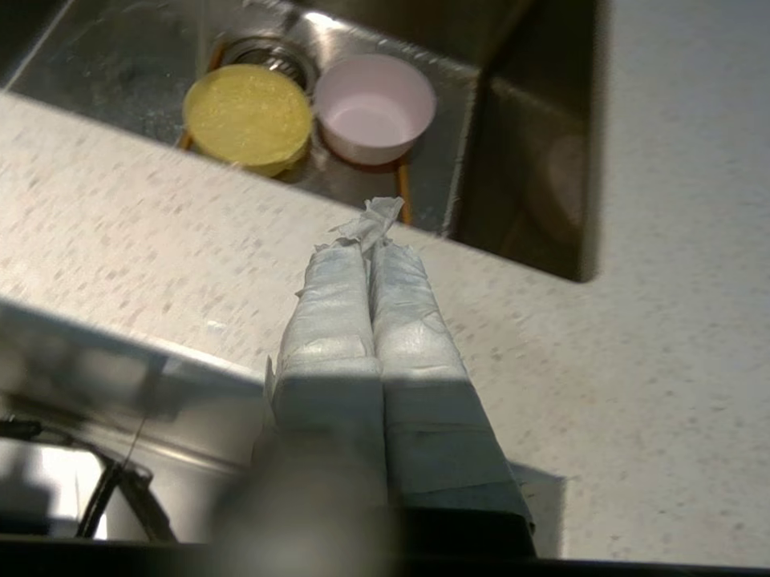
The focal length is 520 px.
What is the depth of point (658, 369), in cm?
25.6
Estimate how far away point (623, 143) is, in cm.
31.3
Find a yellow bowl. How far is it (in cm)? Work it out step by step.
Location: (248, 117)
Endpoints: (187, 94), (308, 137)
Apparent size = √((308 - 187)² + (137 - 94)²) = 128 px
Physical size ≈ 12.4 cm
Distance from the camera = focal length · physical size / apparent size = 520 · 12.4 / 128 = 50.4 cm
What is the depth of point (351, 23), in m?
0.605
